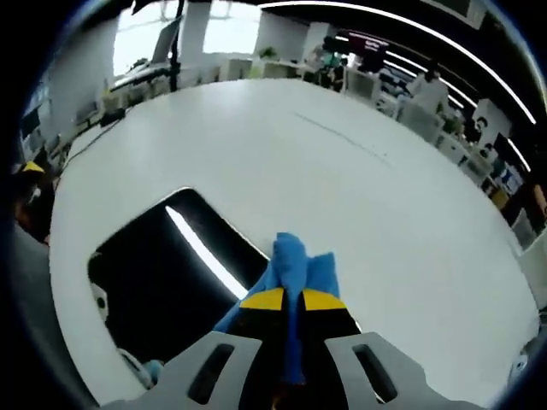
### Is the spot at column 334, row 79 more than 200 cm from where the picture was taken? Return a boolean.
true

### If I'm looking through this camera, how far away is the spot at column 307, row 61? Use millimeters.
roughly 3187 mm

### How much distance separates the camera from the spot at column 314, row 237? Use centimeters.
roughly 17.1 cm

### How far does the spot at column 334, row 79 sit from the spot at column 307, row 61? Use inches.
roughly 33.6 in

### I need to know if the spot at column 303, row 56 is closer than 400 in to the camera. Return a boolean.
true

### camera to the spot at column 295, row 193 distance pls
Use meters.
roughly 0.208 m

